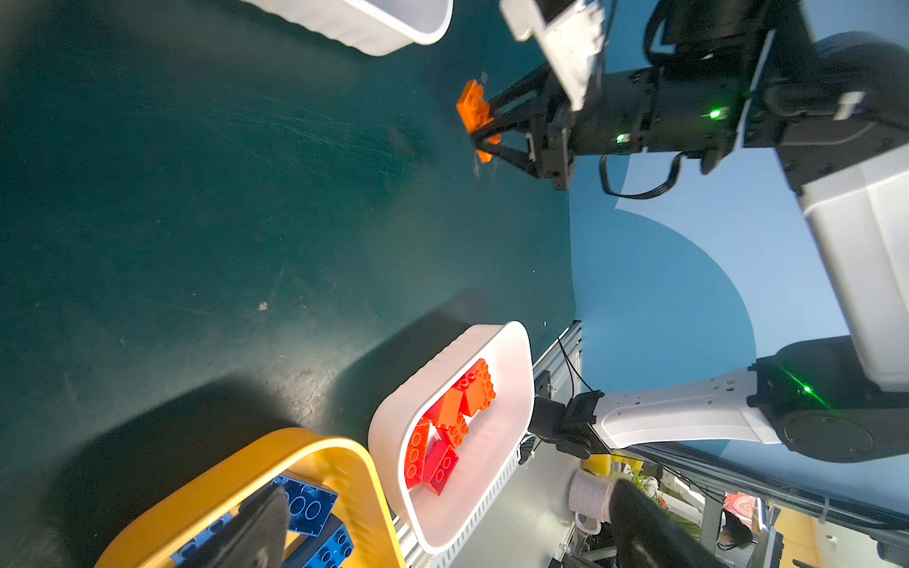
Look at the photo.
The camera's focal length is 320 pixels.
Input: Is the small white tub seen at (377, 26) on the left or right of the gripper as seen in the photo?
Output: Left
